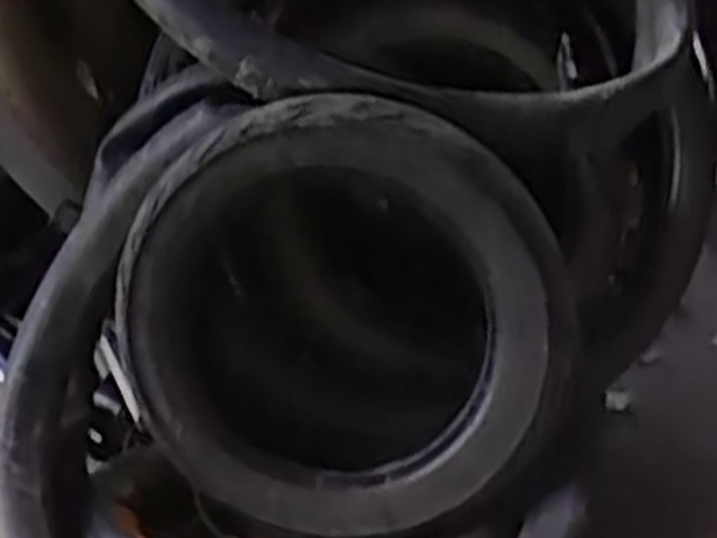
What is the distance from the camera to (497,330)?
912 millimetres

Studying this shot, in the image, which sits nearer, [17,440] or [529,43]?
[17,440]

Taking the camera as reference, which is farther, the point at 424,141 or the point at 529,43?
the point at 529,43

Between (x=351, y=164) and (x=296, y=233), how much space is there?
11.2 centimetres

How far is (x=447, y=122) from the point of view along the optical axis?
93.4 cm

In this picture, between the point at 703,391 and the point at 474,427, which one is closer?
the point at 474,427

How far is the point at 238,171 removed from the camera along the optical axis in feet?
3.073

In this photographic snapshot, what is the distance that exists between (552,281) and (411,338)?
0.473 feet

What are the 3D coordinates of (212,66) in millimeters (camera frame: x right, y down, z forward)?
(-129, -179, 985)

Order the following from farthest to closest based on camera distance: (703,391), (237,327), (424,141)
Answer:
(703,391), (237,327), (424,141)

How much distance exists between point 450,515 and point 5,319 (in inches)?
24.34

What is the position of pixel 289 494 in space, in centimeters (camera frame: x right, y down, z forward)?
(-6.0, 19.6, 98.2)

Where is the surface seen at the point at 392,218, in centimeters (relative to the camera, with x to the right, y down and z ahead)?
(2.9, -4.2, 95.2)

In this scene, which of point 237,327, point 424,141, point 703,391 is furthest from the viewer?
point 703,391

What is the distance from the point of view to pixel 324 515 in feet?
3.198

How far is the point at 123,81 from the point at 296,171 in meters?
0.359

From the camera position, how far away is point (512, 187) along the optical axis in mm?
922

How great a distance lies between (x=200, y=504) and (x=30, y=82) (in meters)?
0.459

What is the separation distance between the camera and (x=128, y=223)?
101.3 cm

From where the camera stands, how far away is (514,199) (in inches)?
36.10

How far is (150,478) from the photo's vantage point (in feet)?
3.529

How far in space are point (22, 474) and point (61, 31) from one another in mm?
519

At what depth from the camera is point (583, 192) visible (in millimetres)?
1103
